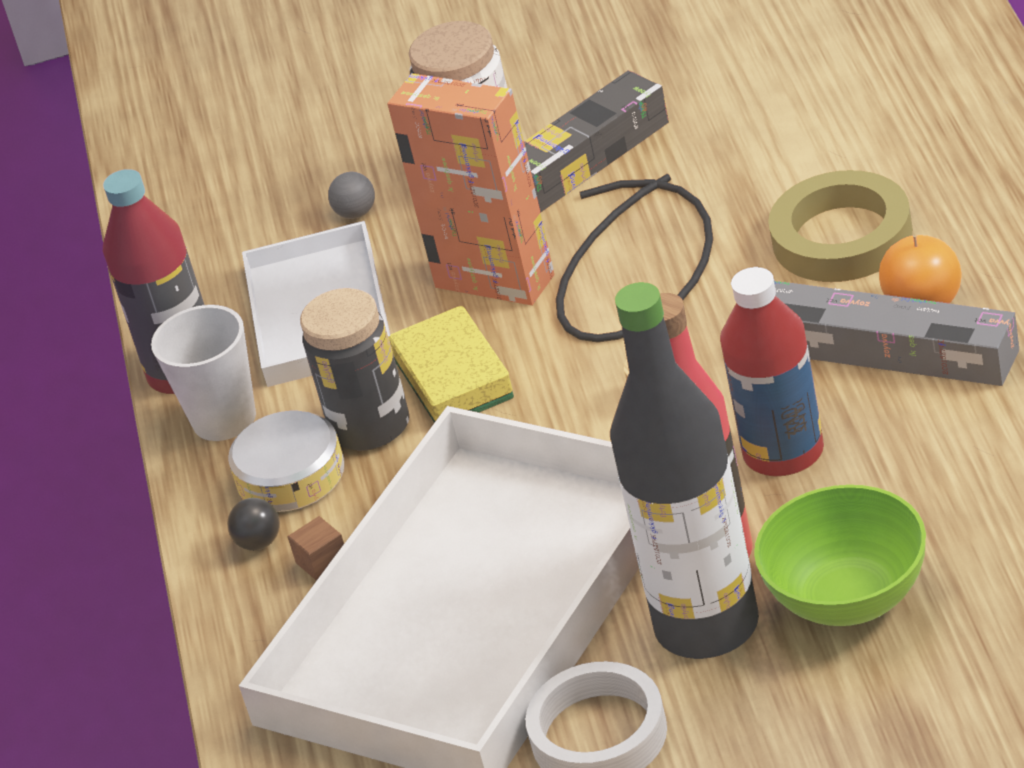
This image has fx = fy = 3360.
Give the 3D distance separating the ball at pixel (253, 524) and the box at pixel (904, 333). Reply in plain English.
As the crow flies, the ball at pixel (253, 524) to the box at pixel (904, 333) is 0.51 m.
Any idea how far point (683, 510) is from the tray at pixel (454, 599)? Reply in plain English.
The real-world distance between point (683, 510) and the tray at pixel (454, 599) is approximately 0.25 m.
What is the distance between the camera and point (683, 510)? Reply in plain English.
From where the picture was taken, point (683, 510) is about 2.27 m away.
How far back from the lens is the tray at pixel (454, 599)? Reply in plain English.
Relative to the camera, the tray at pixel (454, 599) sits at a depth of 2.45 m.
